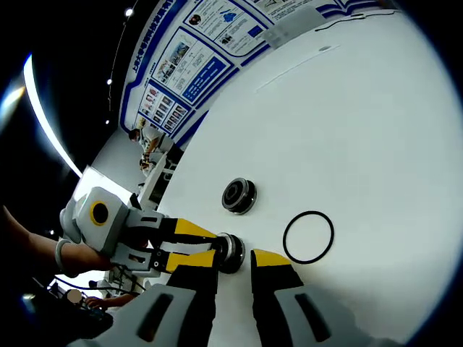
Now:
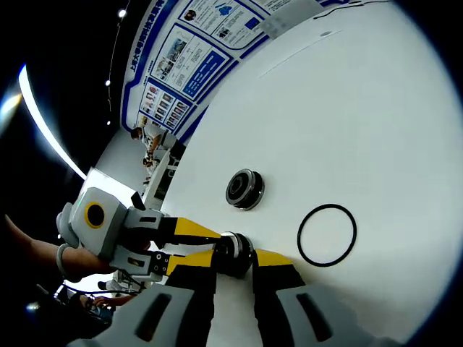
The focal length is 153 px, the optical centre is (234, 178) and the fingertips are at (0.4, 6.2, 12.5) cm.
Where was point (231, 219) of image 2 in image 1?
[226, 222]
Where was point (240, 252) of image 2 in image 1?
[233, 251]
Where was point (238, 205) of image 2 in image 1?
[232, 210]
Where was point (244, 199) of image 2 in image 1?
[238, 204]
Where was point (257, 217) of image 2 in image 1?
[250, 221]
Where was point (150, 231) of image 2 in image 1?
[151, 230]
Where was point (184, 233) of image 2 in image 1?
[183, 232]
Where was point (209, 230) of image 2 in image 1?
[206, 231]
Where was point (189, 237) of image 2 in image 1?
[187, 236]
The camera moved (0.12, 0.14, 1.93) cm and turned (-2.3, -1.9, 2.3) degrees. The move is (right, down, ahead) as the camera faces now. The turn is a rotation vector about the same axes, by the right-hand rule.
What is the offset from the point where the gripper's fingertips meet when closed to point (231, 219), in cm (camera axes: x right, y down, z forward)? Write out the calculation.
Match in image 1: (226, 222)
Lens distortion: small
Without the rotation = (226, 222) rotated by (2.3, 1.9, -2.3) degrees = (233, 216)
Disparity in y = 216 − 219 = -3 px, too small to triangulate
Depth by eye ≈ 17.2 cm
Right of the camera = (x − centre x) × depth / focal length = (231 − 234) × 17.2 / 153 = -0.3 cm
Down from the camera = (y − centre y) × depth / focal length = (219 − 178) × 17.2 / 153 = 4.6 cm
Offset = (right, down, depth) − fingertips = (-0.3, 4.6, 17.2) − (0.4, 6.2, 12.5) = (-0.7, -1.6, 4.7) cm
Between the fingers? no
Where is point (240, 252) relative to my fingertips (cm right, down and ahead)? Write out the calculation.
Match in image 1: (233, 251)
Lens distortion: small
Without the rotation = (233, 251) rotated by (2.3, 1.9, -2.3) degrees = (241, 244)
Disparity in y = 244 − 252 = -8 px, too small to triangulate
Depth by eye ≈ 11.7 cm
Right of the camera ≈ 0.5 cm
Down from the camera ≈ 6.2 cm
Offset = (right, down, depth) − fingertips = (0.5, 6.2, 11.7) − (0.4, 6.2, 12.5) = (0.1, 0.0, -0.8) cm
Between the fingers? yes
